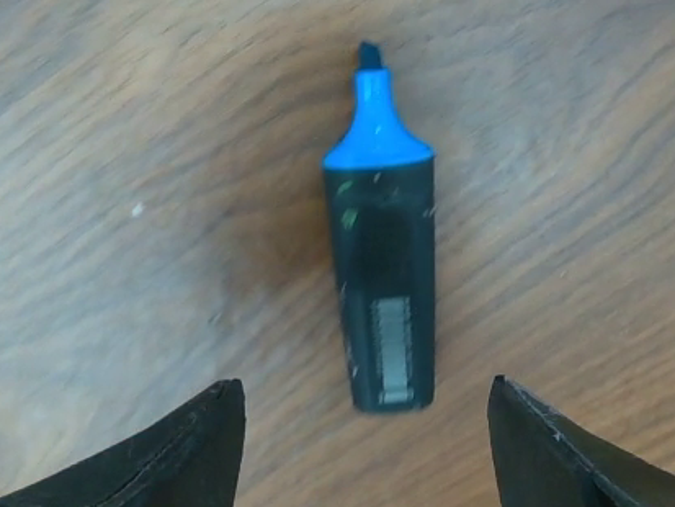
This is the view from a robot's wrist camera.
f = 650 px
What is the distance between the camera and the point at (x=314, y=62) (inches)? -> About 6.4 inches.
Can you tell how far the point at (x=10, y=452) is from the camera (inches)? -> Maybe 7.6 inches.
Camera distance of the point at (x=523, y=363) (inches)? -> Around 7.6 inches.
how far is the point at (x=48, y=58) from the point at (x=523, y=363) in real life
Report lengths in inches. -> Roughly 6.0 inches in a straight line.
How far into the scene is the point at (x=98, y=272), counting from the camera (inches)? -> Estimated at 6.9 inches.
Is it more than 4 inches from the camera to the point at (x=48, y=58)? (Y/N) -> Y
